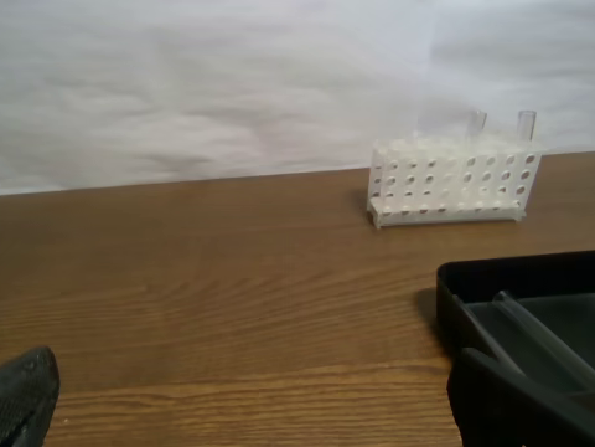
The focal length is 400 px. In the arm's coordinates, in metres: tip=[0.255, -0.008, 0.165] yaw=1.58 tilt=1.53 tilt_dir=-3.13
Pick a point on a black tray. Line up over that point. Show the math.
Black tray: at (565, 328)
Spot straight below the gripper: below the picture
Offset right in the picture ~ 0.249 m
Offset up in the picture ~ 0.187 m
Picture right, in the arm's axes = (cos(yaw), sin(yaw)) = (cos(1.58), sin(1.58)) = (-0.009, 1.000)
Picture up, in the arm's axes = (-sin(yaw), cos(yaw)) = (-1.000, -0.009)
Move = offset right * picture right + offset up * picture up = 0.249 * (-0.009, 1.000) + 0.187 * (-1.000, -0.009) = (-0.189, 0.247) m
Target = tip + move = (0.255, -0.008) + (-0.189, 0.247) = (0.066, 0.239) m
Distance to move = sqrt((-0.189)**2 + 0.247**2) = 0.311 m
Lined up before moving (within 0.02 m)? 0.311 >= 0.02, so no
